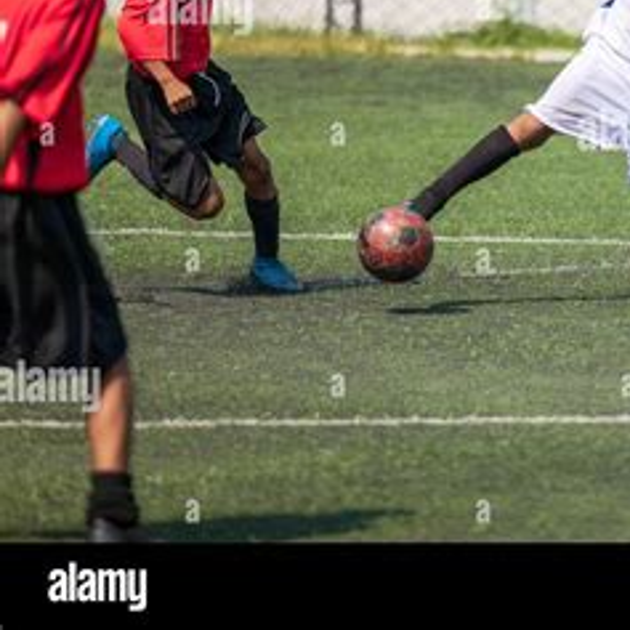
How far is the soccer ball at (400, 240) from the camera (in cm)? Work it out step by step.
Edge pixels: (356, 244), (434, 244)
Actual span ≈ 31.6 cm
Span in pixels = 434 - 356 = 78 px
Focal length ≈ 2800 px
Depth = focal length · actual span / span in pixels = 2800 · 31.6 / 78 = 1134.4 cm
